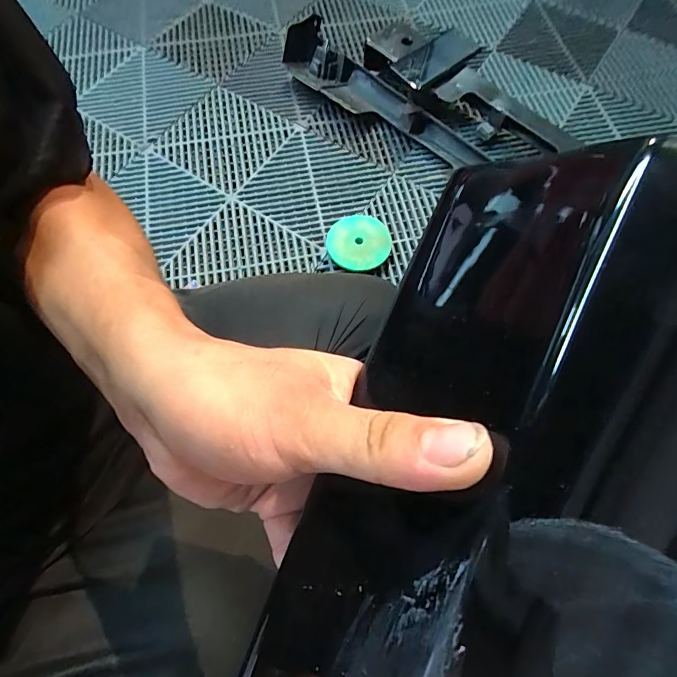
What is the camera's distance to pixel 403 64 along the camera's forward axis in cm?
70.2

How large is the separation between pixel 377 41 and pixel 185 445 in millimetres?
821

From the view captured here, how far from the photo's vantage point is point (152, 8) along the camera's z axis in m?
0.890

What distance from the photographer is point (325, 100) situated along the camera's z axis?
0.733 metres

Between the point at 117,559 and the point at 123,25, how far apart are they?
1.062 m

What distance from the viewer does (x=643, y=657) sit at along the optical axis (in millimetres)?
95

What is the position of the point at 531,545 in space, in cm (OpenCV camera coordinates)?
(4.9, 5.3, 10.1)

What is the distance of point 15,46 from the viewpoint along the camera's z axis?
0.205 meters

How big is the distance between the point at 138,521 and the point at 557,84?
100.1 cm

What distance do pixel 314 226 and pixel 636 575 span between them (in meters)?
0.606

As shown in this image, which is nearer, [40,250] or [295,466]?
[295,466]

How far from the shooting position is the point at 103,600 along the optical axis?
290 millimetres

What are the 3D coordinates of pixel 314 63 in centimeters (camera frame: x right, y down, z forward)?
(-4.6, -53.0, 75.6)

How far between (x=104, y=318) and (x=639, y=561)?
8.09 inches

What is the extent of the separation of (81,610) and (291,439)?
28.9 cm

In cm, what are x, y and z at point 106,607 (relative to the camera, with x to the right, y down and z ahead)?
(-17.0, 19.7, 28.8)

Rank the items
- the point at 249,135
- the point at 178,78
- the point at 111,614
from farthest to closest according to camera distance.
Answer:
the point at 178,78
the point at 249,135
the point at 111,614

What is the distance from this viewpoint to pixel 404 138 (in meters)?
0.714

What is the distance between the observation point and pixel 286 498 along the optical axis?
17.3 centimetres

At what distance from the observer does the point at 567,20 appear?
899 mm

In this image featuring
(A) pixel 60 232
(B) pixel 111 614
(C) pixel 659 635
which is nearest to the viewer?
(C) pixel 659 635

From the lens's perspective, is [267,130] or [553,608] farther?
[267,130]

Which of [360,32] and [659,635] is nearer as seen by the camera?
[659,635]
